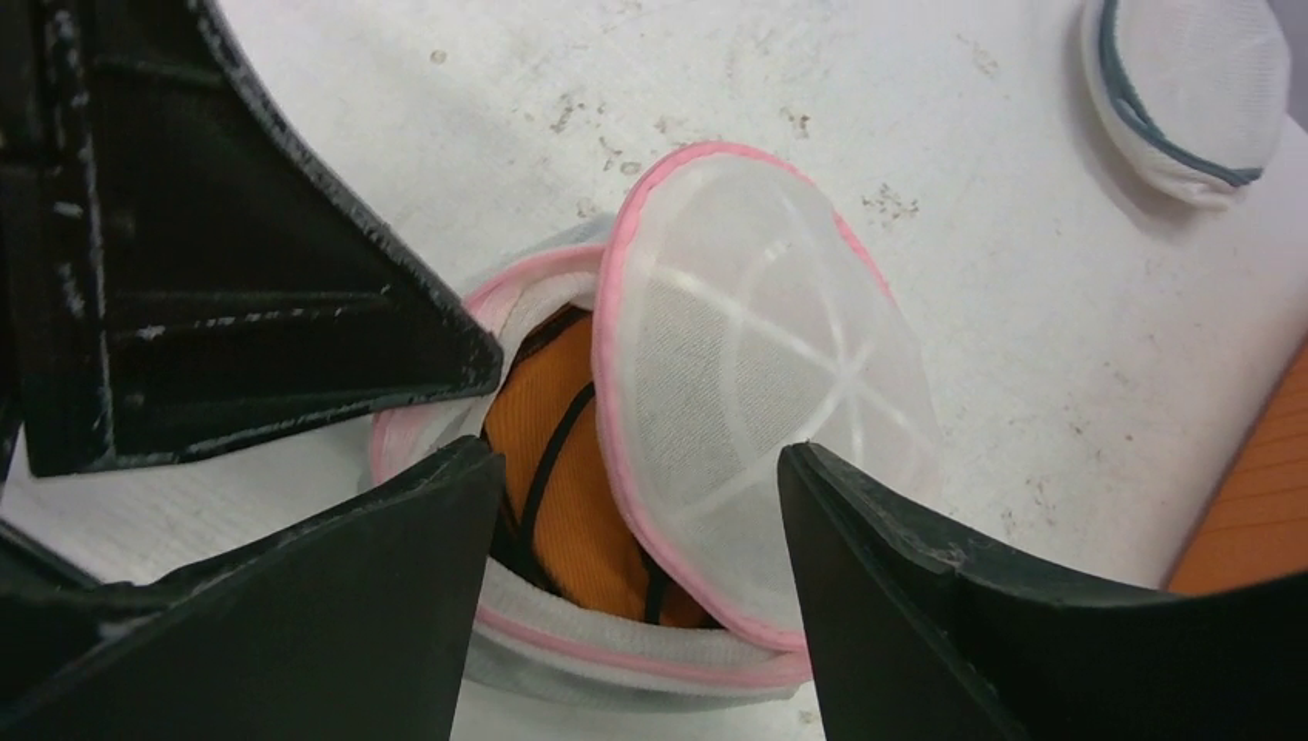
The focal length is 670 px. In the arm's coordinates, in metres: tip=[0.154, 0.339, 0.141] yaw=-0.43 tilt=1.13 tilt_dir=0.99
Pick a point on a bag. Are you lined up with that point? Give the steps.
Bag: at (705, 338)
Spot straight below the gripper: (612, 459)
Offset right in the picture ≈ 0.022 m
Offset up in the picture ≈ 0.032 m
Picture right, in the arm's axes = (cos(yaw), sin(yaw)) = (cos(-0.43), sin(-0.43)) = (0.909, -0.417)
Picture up, in the arm's axes = (-sin(yaw), cos(yaw)) = (0.417, 0.909)
Move = offset right × picture right + offset up × picture up = 0.022 × (0.909, -0.417) + 0.032 × (0.417, 0.909) = (0.033, 0.020) m
New position = tip + move = (0.154, 0.339) + (0.033, 0.020) = (0.187, 0.359) m
Distance to move = √(0.033² + 0.020²) = 0.039 m
Lined up (within 0.02 m)? 0.039 ≥ 0.02, so no
